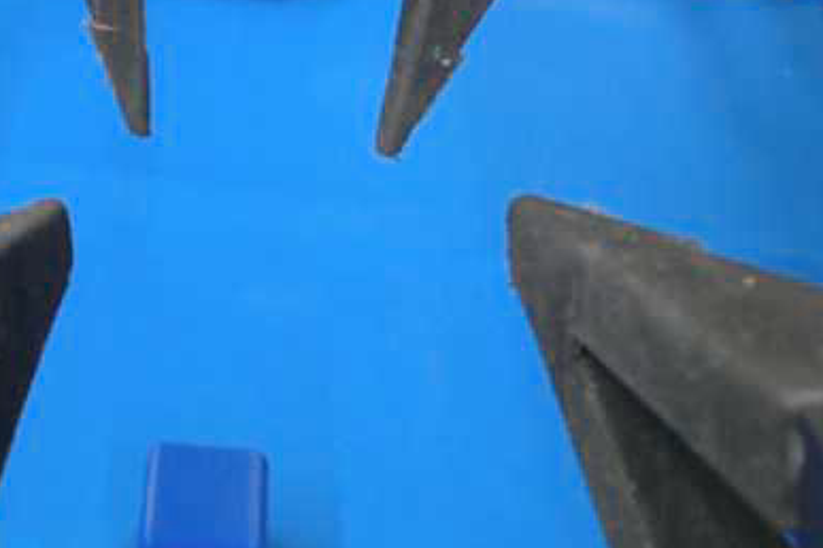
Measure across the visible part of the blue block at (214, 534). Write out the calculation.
True span ≈ 3.8 cm
Opposite edges: (139, 528), (266, 539)
Span in pixels = √((266 - 139)² + (539 - 528)²) = 127 px
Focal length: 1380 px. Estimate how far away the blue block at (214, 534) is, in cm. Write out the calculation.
Depth = focal length × true span / span in pixels = 1380 × 3.8 / 127 = 41.3 cm
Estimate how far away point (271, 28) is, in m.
0.713
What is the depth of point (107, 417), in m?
0.494
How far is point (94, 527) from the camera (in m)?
0.457
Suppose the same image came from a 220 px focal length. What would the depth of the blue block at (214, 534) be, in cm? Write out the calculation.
Depth = focal length × true span / span in pixels = 220 × 3.8 / 127 = 6.6 cm
